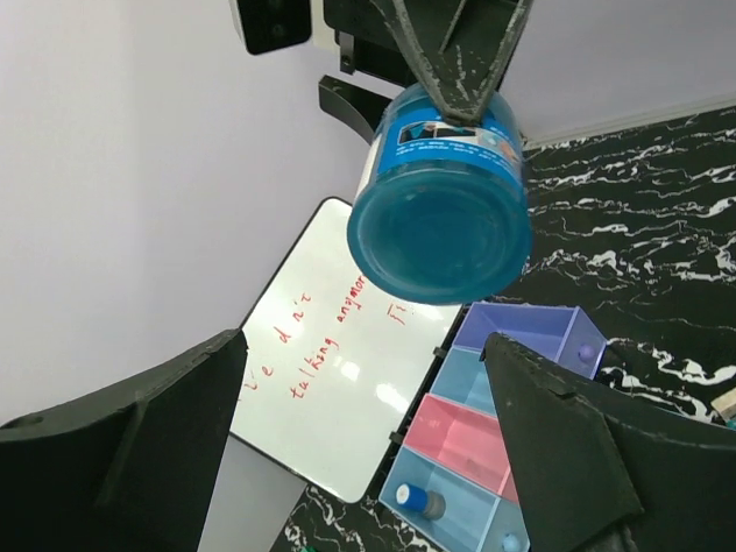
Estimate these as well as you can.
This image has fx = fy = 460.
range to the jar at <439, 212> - 14.8cm
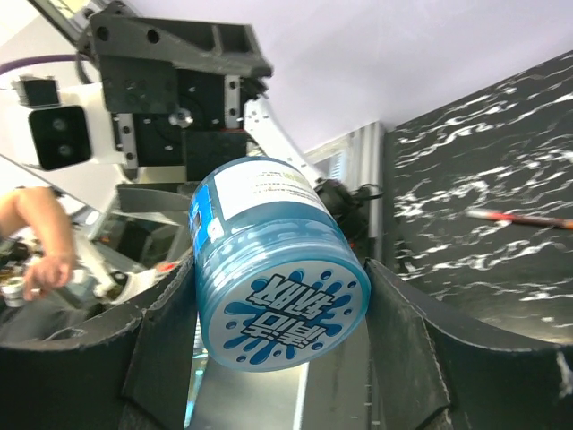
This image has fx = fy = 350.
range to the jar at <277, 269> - 10.9cm
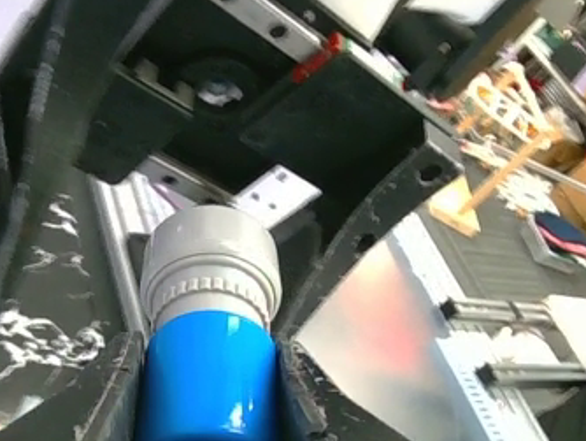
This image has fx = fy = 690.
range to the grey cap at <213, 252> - 14.9cm
